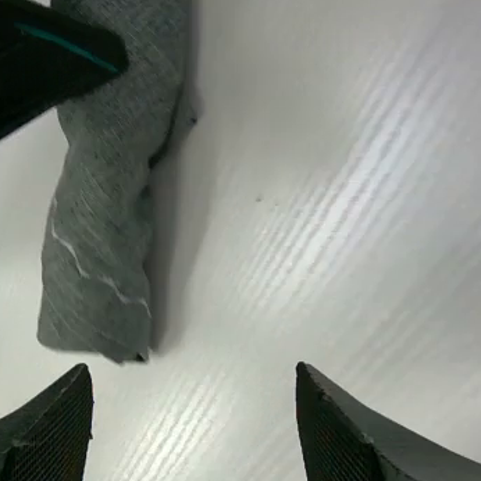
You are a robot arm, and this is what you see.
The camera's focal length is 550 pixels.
<question>What distance lies between the napkin at (106, 171) and the tips of the gripper? Tell me briefly.</question>
<answer>The gap from the gripper tips to the napkin at (106, 171) is around 11.4 centimeters.</answer>
